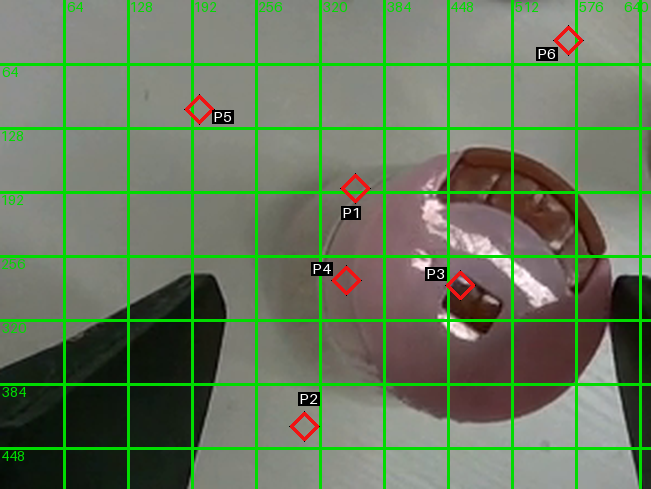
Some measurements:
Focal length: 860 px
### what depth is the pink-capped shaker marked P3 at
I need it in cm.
14.2 centimeters

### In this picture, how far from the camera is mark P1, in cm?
24.7 centimeters

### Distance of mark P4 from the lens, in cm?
14.3 centimeters

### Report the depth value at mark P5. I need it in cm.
24.4 centimeters

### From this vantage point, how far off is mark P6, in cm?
25.8 centimeters

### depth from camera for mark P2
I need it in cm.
24.4 centimeters

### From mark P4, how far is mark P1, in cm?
10.7 centimeters

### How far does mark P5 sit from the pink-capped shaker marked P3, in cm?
12.6 centimeters

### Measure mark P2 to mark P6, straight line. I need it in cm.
14.0 centimeters

